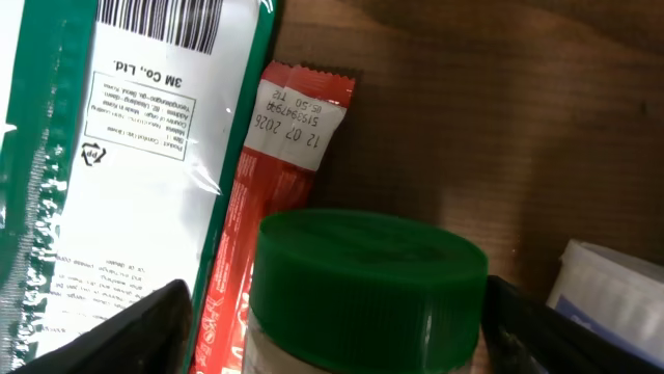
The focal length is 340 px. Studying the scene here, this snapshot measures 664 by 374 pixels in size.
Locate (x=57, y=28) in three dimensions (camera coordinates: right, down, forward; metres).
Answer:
(-0.086, -0.050, 0.106)

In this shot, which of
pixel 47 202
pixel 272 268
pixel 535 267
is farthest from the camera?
pixel 535 267

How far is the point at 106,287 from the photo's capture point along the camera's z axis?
0.404 ft

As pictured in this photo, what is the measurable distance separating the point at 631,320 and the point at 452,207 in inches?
2.43

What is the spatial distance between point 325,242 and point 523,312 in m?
0.048

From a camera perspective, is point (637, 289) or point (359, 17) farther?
point (359, 17)

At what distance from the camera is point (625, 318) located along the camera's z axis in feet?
0.279

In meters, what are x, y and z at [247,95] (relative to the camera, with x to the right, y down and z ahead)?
(-0.029, -0.032, 0.119)

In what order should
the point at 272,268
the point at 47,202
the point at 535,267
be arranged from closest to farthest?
1. the point at 272,268
2. the point at 47,202
3. the point at 535,267

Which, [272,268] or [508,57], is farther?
[508,57]

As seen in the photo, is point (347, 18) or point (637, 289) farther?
point (347, 18)

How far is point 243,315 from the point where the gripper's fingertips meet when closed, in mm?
47

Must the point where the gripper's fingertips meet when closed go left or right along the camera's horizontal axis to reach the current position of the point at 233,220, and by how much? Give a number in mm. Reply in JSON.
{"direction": "left", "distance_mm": 35}

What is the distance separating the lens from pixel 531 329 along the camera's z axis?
0.235 feet

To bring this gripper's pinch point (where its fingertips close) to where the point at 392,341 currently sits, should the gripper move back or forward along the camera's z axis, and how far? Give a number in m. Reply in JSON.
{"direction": "back", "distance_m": 0.025}

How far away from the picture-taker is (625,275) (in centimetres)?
8.8

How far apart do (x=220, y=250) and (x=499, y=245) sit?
0.361 feet

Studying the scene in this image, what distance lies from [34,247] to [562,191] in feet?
0.650

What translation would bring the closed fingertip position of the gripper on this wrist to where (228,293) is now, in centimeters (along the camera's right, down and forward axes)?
(-3.8, 0.6, 3.2)

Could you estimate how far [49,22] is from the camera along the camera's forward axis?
10.5 centimetres

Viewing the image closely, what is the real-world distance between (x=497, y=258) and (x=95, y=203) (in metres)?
0.154

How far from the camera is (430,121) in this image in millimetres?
129

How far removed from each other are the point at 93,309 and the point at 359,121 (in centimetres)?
12.2

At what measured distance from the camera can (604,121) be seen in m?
0.129

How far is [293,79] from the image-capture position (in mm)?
121

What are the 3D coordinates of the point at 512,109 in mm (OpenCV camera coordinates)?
(71, -29, 129)

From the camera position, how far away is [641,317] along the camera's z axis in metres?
0.083
